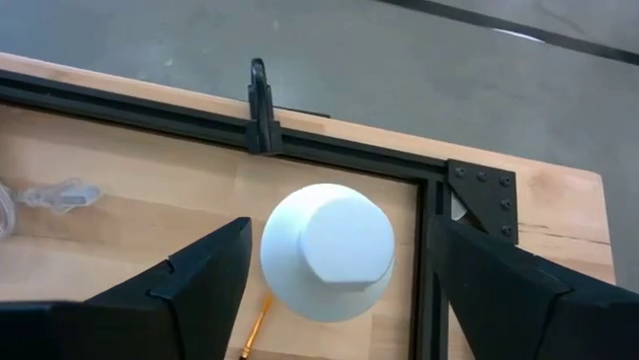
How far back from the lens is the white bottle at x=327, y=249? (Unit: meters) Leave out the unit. 0.090
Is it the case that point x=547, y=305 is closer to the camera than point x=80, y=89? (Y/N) Y
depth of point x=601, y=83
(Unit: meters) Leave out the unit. 1.633
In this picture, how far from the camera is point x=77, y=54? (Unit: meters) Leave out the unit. 1.156
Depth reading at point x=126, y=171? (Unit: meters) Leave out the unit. 0.248
